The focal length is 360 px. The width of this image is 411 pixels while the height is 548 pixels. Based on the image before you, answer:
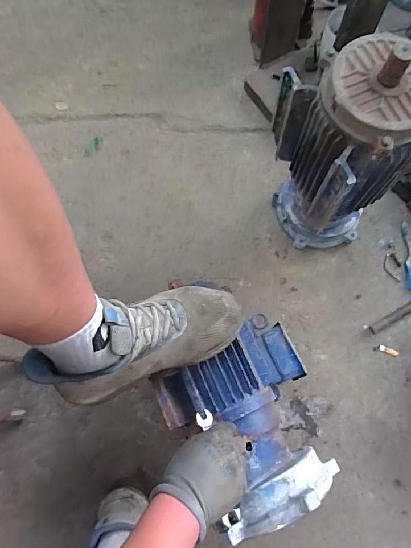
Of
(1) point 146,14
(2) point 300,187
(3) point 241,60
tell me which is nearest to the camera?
(2) point 300,187

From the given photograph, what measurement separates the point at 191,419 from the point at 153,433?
182 millimetres

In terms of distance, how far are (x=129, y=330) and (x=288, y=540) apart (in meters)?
0.53

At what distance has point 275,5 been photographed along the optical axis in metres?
0.82

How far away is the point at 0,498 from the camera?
684 millimetres

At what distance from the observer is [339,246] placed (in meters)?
0.78

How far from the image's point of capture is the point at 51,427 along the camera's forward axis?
0.72m

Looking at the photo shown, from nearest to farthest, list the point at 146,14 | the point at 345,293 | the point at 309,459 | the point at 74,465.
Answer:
1. the point at 309,459
2. the point at 74,465
3. the point at 345,293
4. the point at 146,14

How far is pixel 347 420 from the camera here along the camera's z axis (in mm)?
688

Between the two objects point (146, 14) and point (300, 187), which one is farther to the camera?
point (146, 14)

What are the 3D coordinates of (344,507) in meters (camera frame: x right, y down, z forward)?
(0.263, 0.444, 0.651)

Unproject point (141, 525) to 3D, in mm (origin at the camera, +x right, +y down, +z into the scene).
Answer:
(-65, 262, 372)

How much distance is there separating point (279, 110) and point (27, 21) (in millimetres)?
872

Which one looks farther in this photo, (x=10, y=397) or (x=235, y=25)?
(x=235, y=25)

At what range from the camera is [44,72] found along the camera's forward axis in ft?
3.18

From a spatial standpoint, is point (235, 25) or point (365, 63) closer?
point (365, 63)

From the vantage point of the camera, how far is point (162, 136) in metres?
0.88

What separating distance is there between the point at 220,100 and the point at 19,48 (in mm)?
541

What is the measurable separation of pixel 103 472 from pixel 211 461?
0.35m

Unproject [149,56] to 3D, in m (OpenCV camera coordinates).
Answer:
(-0.145, -0.577, 1.003)

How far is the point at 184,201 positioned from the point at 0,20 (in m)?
0.73

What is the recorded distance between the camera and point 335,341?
734 mm

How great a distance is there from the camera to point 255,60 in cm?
91.0
